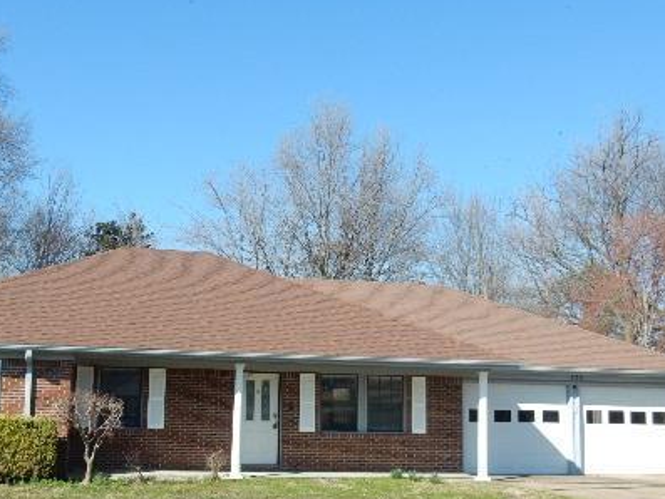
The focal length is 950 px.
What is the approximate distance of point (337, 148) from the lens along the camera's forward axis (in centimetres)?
4162

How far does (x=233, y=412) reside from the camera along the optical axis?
1927 centimetres

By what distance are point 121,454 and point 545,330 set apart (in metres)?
11.6

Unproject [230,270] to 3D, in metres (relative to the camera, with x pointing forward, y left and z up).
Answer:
(23.94, 2.60, -0.53)

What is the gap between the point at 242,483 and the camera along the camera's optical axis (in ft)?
57.0

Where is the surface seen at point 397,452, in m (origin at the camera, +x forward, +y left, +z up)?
(20.91, -1.44, -4.50)

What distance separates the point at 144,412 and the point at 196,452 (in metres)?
1.38

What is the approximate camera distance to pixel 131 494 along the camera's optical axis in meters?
15.0

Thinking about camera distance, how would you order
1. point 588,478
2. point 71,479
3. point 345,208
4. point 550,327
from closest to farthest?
point 71,479 → point 588,478 → point 550,327 → point 345,208

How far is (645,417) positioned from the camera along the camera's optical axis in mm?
23339

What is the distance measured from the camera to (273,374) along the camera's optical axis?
20.7 meters

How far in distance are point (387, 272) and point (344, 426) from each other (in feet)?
70.1

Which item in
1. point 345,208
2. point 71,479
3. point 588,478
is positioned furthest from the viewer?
point 345,208

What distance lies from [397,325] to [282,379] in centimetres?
304

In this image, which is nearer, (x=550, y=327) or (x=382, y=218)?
(x=550, y=327)

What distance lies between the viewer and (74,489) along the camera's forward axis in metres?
15.6

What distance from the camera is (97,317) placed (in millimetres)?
19442

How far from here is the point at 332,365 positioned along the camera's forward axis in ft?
65.7

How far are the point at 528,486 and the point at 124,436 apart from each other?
8248 millimetres

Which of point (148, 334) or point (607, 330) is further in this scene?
point (607, 330)

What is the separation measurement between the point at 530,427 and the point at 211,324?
805 centimetres

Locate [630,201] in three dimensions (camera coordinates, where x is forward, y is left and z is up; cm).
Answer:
(4378, -1350, 215)
